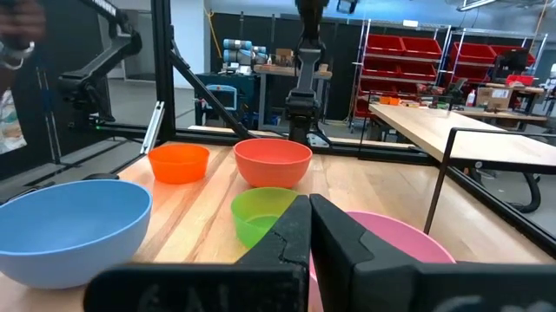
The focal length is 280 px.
Prompt: The pink bowl located at <398, 233>, left or right of the fingertips, and how much? (Unit: centimeters) Answer in JSON. Count right as positive.
Response: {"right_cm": 11.8}

Prompt: The blue bowl located at <74, 225>, left or right of the fingertips, and how much? (Unit: centimeters) Answer in JSON. Positive means right.
Response: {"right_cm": -26.2}

Prompt: The green bowl located at <259, 204>, left or right of the fingertips, and how much? (Unit: centimeters) Answer in JSON. Positive means right.
Response: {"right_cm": -4.1}

Prompt: The orange bowl located at <269, 164>, left or right of the fingertips, and how much? (Unit: centimeters) Answer in JSON. Count right as positive.
Response: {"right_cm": -2.6}

